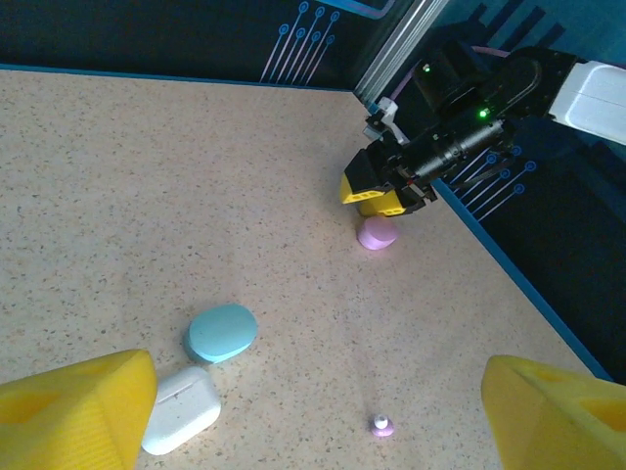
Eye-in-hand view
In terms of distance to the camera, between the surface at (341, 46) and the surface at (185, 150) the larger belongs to the surface at (341, 46).
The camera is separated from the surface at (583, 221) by 0.62 m.
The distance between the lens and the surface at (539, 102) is 0.37 m.
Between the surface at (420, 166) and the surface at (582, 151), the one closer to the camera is the surface at (420, 166).
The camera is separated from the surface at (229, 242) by 0.40 m.
